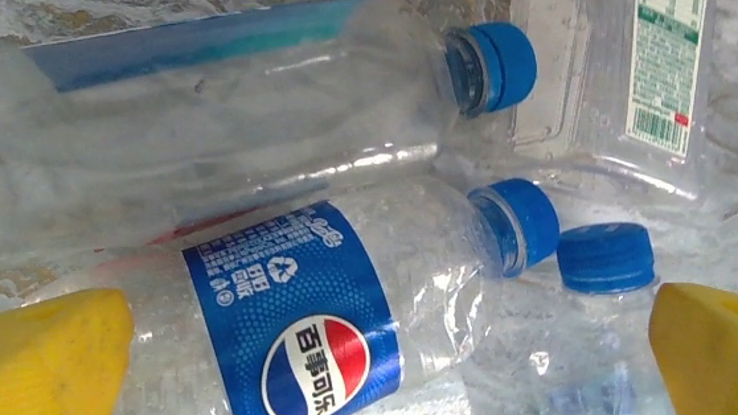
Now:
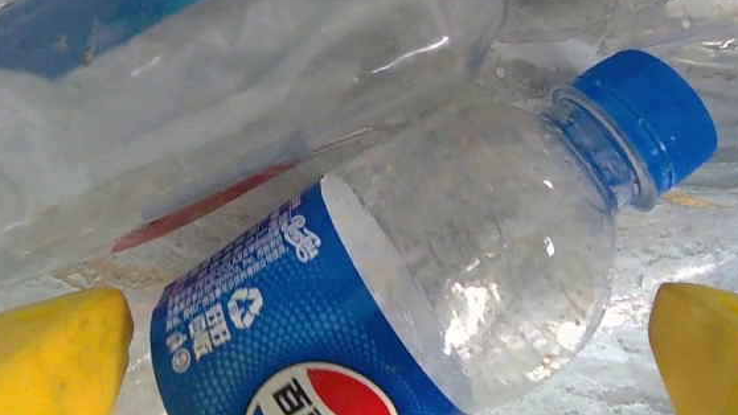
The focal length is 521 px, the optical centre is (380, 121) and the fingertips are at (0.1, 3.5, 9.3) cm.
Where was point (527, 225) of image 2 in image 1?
[461, 261]
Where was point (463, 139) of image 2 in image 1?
[430, 200]
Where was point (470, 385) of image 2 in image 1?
[421, 356]
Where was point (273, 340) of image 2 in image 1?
[303, 294]
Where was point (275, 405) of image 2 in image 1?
[296, 341]
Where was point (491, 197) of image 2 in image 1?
[444, 239]
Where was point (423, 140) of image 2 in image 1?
[401, 193]
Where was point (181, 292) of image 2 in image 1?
[213, 254]
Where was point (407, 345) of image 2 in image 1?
[393, 317]
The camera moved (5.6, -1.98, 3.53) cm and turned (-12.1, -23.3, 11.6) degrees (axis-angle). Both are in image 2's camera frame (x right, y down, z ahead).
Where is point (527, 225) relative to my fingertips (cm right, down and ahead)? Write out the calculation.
Same point in image 1: (461, 261)
Lens distortion: small
With the camera's turn undone = (461, 261) rotated by (12.1, 23.3, -11.6) degrees = (720, 116)
Parallax in x = 720 − 527 = 193 px
Pixels from centre = 720 − 380 = 340 px
Depth = (focal length × move right − pixels from centre × move ahead) / parallax = (521 × 5.6 − 340 × 3.53) / 193 = (2917.6 − 1200.2) / 193 = 1717.4 / 193 = 8.9 cm
Right of the camera = (x − centre x) × depth / focal length = (527 − 380) × 8.9 / 521 = 2.5 cm
Down from the camera = (y − centre y) × depth / focal length = (225 − 121) × 8.9 / 521 = 1.8 cm
Offset = (right, down, depth) − fingertips = (2.5, 1.8, 8.9) − (0.1, 3.5, 9.3) = (2.4, -1.7, -0.4) cm
Between the fingers? maybe
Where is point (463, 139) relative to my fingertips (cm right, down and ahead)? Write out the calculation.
Same point in image 1: (430, 200)
Lens distortion: small
With the camera's turn undone = (430, 200) rotated by (12.1, 23.3, -11.6) degrees = (670, 55)
Parallax in x = 670 − 463 = 207 px
Pixels from centre = 670 − 380 = 290 px
Depth = (focal length × move right − pixels from centre × move ahead) / parallax = (521 × 5.6 − 290 × 3.53) / 207 = (2917.6 − 1023.7) / 207 = 1893.9 / 207 = 9.1 cm
Right of the camera = (x − centre x) × depth / focal length = (463 − 380) × 9.1 / 521 = 1.4 cm
Down from the camera = (y − centre y) × depth / focal length = (139 − 121) × 9.1 / 521 = 0.3 cm
Offset = (right, down, depth) − fingertips = (1.4, 0.3, 9.1) − (0.1, 3.5, 9.3) = (1.3, -3.2, -0.2) cm
Between the fingers? no
